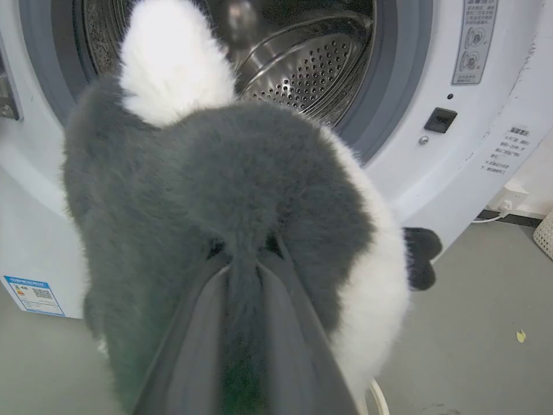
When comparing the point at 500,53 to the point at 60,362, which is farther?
the point at 60,362

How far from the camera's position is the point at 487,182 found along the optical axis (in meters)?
0.30

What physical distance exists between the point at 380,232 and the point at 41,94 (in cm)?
30.6

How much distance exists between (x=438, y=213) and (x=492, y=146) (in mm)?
85

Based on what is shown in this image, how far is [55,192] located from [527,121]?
477 mm

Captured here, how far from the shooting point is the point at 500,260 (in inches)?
36.91

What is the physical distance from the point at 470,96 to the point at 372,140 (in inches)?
3.53

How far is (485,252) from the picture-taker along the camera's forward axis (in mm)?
953

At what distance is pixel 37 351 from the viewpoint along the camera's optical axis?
0.43 m

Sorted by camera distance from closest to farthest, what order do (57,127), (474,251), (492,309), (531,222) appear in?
(57,127) → (492,309) → (474,251) → (531,222)

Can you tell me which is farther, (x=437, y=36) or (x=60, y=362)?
(x=60, y=362)

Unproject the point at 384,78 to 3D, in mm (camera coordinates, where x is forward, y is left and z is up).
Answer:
(252, -93, 113)

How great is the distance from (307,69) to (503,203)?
34.12 inches

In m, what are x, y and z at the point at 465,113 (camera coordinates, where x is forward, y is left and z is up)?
(0.268, -0.172, 0.086)

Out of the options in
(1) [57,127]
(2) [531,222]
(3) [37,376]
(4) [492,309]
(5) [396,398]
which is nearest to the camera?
(1) [57,127]

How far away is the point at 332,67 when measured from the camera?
0.60m

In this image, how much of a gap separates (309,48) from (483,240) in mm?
870

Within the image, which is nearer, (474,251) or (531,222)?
(474,251)

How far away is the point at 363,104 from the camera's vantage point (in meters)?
0.29

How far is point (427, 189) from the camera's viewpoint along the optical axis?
31.0 cm

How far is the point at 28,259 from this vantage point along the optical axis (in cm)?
35.1

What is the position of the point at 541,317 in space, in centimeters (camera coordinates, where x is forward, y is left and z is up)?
(80.1, -71.6, -29.8)

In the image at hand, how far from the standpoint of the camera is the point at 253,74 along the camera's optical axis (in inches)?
23.38
